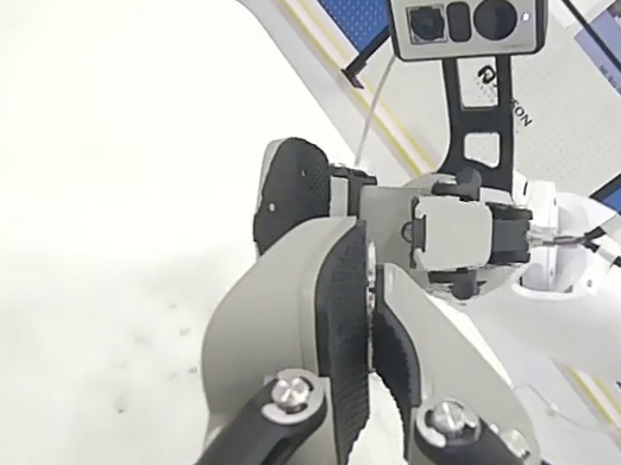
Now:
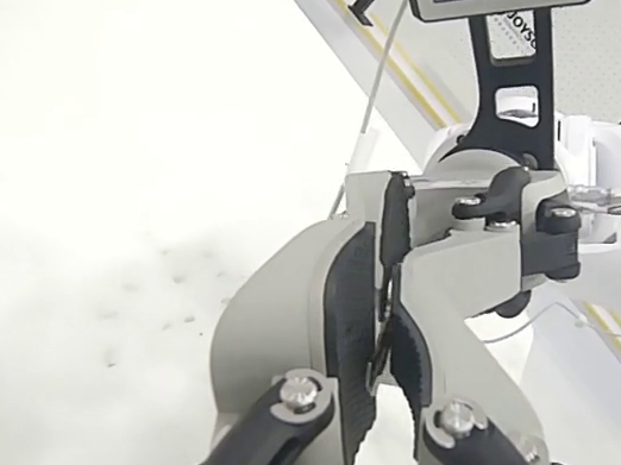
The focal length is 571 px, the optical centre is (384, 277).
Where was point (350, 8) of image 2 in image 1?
[342, 71]
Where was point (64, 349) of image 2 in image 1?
[78, 392]
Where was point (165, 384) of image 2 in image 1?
[167, 429]
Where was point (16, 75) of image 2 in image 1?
[44, 140]
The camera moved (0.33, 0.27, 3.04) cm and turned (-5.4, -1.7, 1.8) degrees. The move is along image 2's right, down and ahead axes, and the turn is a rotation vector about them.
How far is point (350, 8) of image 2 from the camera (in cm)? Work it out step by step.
In image 1: (342, 71)
Lens distortion: small
Corrected for the turn = (342, 71) rotated by (5.4, 1.7, -1.8) degrees = (350, 10)
Parallax in y = 10 − 8 = 2 px, too small to triangulate
Depth by eye ≈ 312.0 cm
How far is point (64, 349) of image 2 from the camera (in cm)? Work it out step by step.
In image 1: (78, 392)
Lens distortion: small
Corrected for the turn = (78, 392) rotated by (5.4, 1.7, -1.8) degrees = (107, 345)
Parallax in x = 107 − 64 = 43 px
Pixels from centre = 107 − 384 = -277 px
Depth = (focal length × move right − pixels from centre × move ahead) / parallax = (571 × 0.33 − (-277) × 3.04) / 43 = (188.43 − (-842.08)) / 43 = 1030.51 / 43 = 24.0 cm
